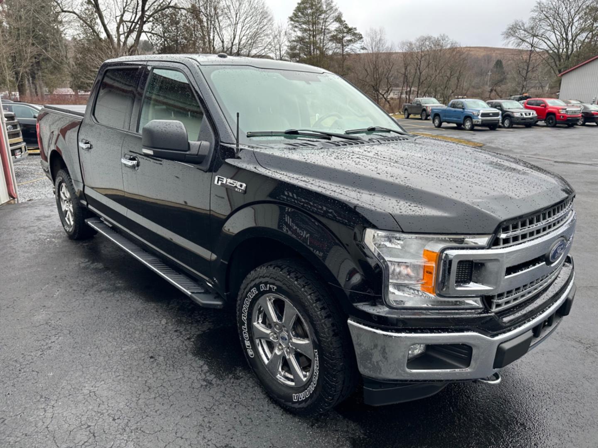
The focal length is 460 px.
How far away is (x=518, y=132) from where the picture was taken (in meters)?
24.4

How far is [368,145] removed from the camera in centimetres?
291

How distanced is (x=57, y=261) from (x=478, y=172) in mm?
4332

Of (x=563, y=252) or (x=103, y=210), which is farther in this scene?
(x=103, y=210)

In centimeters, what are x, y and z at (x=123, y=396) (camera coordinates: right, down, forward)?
(-102, 100, 267)

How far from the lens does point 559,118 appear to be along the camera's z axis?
27.4m

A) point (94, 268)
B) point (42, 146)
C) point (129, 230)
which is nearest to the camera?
point (129, 230)

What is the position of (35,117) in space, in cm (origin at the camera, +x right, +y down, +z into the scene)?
(-815, -329, 1425)

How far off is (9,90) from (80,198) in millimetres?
40732

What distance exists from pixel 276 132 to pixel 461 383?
1950 mm

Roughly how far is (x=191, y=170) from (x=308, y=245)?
1133 millimetres

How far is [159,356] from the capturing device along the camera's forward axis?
10.2 feet

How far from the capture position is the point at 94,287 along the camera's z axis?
13.9 ft

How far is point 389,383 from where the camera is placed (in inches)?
83.4

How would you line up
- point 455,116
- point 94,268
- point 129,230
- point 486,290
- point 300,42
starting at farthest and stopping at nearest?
point 300,42
point 455,116
point 94,268
point 129,230
point 486,290

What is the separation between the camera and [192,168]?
2910 millimetres

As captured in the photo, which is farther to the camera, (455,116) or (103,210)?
(455,116)

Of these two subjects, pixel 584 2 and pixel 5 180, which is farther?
pixel 584 2

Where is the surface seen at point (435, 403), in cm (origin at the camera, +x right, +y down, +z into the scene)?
(79, 104, 267)

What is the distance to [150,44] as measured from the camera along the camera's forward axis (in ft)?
125

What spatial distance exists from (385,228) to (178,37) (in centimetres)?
3973

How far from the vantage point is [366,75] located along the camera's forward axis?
50188 mm

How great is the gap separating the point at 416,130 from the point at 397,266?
83.5 feet
